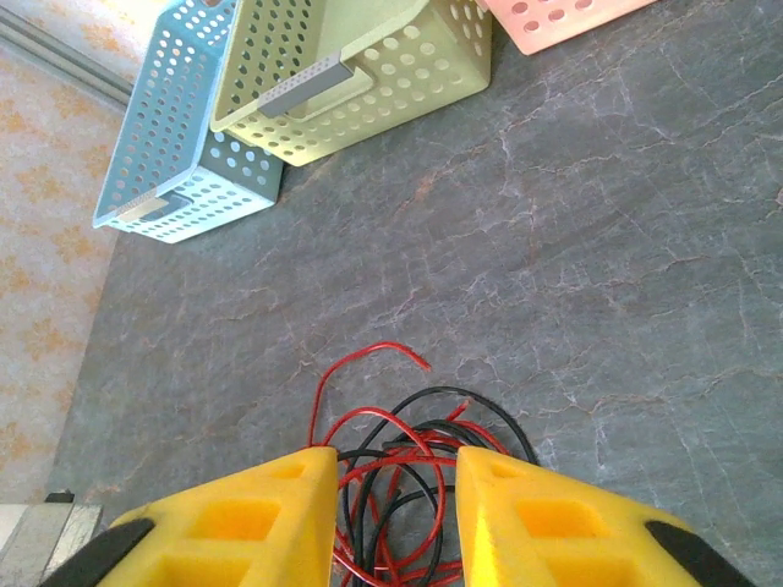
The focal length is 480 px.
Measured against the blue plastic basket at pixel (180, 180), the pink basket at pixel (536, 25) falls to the right in the image.
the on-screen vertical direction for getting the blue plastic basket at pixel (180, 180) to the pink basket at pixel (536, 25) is up
